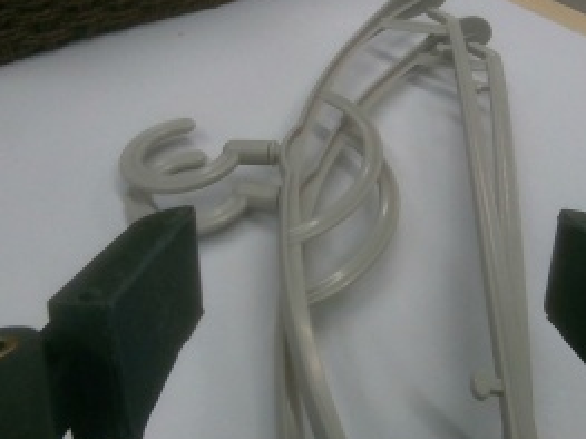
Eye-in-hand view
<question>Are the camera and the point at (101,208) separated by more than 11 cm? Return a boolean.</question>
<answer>true</answer>
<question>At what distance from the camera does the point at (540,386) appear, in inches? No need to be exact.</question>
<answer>about 8 in</answer>
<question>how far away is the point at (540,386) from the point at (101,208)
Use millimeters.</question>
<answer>about 215 mm</answer>
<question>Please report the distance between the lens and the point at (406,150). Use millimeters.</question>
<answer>about 284 mm</answer>
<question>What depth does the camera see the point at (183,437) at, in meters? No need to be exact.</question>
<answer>about 0.18 m</answer>
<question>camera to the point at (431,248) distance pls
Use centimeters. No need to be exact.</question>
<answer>about 24 cm</answer>
